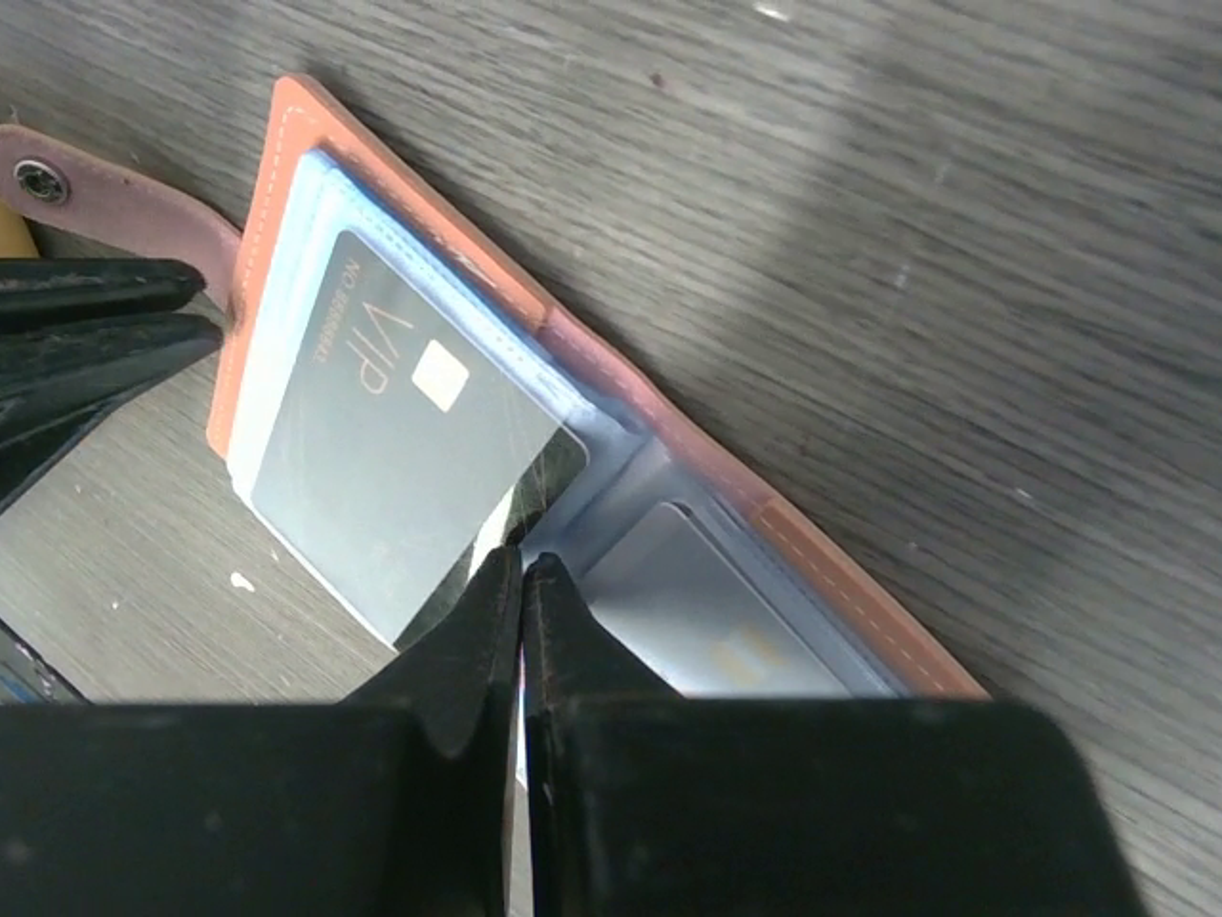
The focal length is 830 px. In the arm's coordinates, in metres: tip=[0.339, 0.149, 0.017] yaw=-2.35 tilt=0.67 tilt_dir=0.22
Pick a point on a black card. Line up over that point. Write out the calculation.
Black card: pixel (419, 463)
Going straight down, the gripper lands at: (546, 544)
Gap right in the picture ~ -0.020 m
Gap up in the picture ~ 0.016 m
Picture right, in the arm's axes = (cos(yaw), sin(yaw)) = (cos(-2.35), sin(-2.35)) = (-0.703, -0.711)
Picture up, in the arm's axes = (-sin(yaw), cos(yaw)) = (0.711, -0.703)
Move = gap right * picture right + gap up * picture up = -0.020 * (-0.703, -0.711) + 0.016 * (0.711, -0.703) = (0.025, 0.003) m
Target = tip + move = (0.339, 0.149) + (0.025, 0.003) = (0.364, 0.152) m
Length of the move = sqrt(0.025**2 + 0.003**2) = 0.025 m
Lined up already (within 0.02 m)? 0.025 >= 0.02, so no
